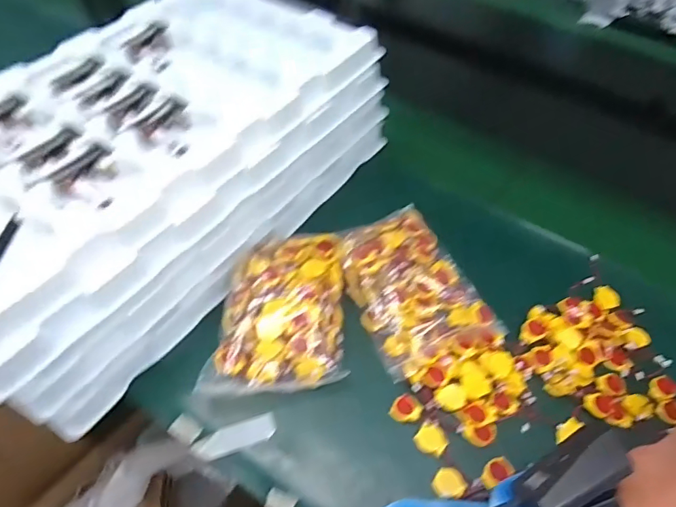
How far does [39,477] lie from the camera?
0.74 meters

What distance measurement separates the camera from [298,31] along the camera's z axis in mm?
517

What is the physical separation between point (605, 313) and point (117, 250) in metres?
0.41

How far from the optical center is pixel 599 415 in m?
0.34

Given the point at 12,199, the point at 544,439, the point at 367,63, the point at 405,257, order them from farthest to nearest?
the point at 367,63
the point at 405,257
the point at 12,199
the point at 544,439

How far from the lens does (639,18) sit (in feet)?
2.66

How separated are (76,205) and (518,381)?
1.220 ft

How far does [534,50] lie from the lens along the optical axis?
95.7 cm

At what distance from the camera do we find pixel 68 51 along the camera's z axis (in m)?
0.52

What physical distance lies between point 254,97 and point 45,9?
65.2 cm

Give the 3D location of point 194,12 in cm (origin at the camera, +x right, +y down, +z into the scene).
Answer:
(-14.4, -24.7, 54.9)

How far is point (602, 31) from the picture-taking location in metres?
0.85

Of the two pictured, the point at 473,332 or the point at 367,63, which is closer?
the point at 473,332

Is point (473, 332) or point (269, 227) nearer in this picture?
point (473, 332)

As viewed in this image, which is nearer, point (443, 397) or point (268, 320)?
point (443, 397)

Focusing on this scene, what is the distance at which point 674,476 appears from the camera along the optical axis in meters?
0.28

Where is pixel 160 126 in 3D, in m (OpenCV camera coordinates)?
(-0.150, -0.107, 0.452)

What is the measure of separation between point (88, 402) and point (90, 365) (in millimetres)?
35

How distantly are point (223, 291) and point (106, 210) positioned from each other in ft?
0.37

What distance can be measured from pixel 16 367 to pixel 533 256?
17.36 inches

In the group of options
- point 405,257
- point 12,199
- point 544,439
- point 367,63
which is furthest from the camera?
point 367,63

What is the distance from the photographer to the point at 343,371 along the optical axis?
38.8 centimetres

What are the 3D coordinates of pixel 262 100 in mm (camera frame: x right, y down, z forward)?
(-63, -133, 450)
